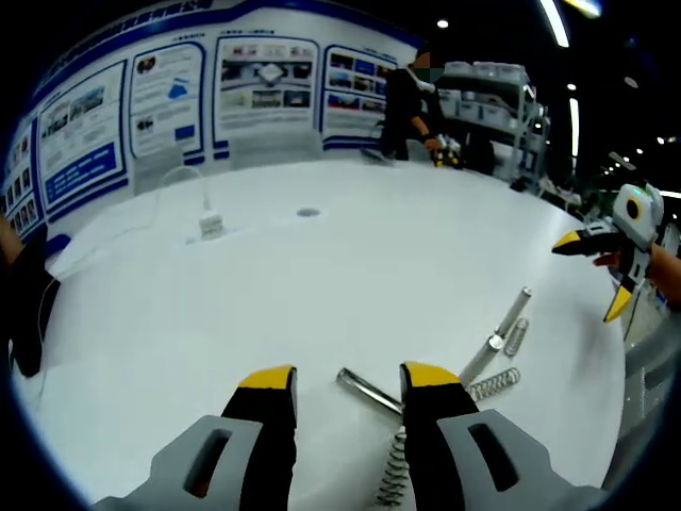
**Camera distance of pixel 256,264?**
About 25.7 cm.

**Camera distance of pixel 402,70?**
About 110.0 cm.

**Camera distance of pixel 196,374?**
About 13.1 cm.

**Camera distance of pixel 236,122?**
About 146.8 cm.

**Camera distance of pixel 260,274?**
About 24.1 cm.

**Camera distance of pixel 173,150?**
About 115.7 cm.

